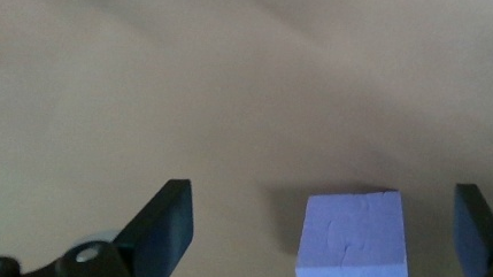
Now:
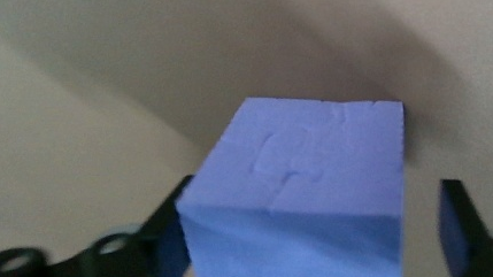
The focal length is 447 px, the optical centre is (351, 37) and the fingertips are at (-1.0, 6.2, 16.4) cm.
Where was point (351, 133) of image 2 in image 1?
[374, 216]
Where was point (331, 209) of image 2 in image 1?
[372, 264]
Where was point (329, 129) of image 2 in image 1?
[361, 214]
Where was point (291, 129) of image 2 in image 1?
[340, 216]
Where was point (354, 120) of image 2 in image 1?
[374, 207]
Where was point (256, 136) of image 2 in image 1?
[323, 222]
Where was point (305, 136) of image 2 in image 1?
[349, 220]
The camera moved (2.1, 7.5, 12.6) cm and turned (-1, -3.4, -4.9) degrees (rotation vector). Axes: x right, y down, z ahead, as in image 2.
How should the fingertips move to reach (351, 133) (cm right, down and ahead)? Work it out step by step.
Same point in image 1: (374, 216)
Lens distortion: small
With the camera's turn undone = (374, 216) rotated by (1, 3.4, 4.9) degrees = (385, 210)
Disparity in y = 210 - 133 = 77 px
Pixels from centre = 210 - 37 = 173 px
Depth = (focal length * move down - pixels from centre * move ahead) / disparity = (447 * 7.5 - 173 * 12.6) / 77 = (3352.5 - 2179.8) / 77 = 1172.7 / 77 = 15.2 cm
Right of the camera = (x - centre x) * depth / focal length = (351 - 351) * 15.2 / 447 = 0.0 cm
Down from the camera = (y - centre y) * depth / focal length = (133 - 37) * 15.2 / 447 = 3.3 cm
Offset = (right, down, depth) - fingertips = (0.0, 3.3, 15.2) - (-1.0, 6.2, 16.4) = (1.0, -2.9, -1.2) cm
Between the fingers? no
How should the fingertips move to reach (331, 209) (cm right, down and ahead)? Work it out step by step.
Same point in image 1: (372, 264)
Lens distortion: small
With the camera's turn undone = (372, 264) rotated by (1, 3.4, 4.9) degrees = (379, 257)
Disparity in x = 379 - 331 = 48 px
Pixels from centre = 379 - 351 = 28 px
Depth = (focal length * move right - pixels from centre * move ahead) / disparity = (447 * 2.1 - 28 * 12.6) / 48 = (938.7 - 352.8) / 48 = 585.9 / 48 = 12.2 cm
Right of the camera = (x - centre x) * depth / focal length = (331 - 351) * 12.2 / 447 = -0.5 cm
Down from the camera = (y - centre y) * depth / focal length = (209 - 37) * 12.2 / 447 = 4.7 cm
Offset = (right, down, depth) - fingertips = (-0.5, 4.7, 12.2) - (-1.0, 6.2, 16.4) = (0.5, -1.5, -4.2) cm
Between the fingers? no
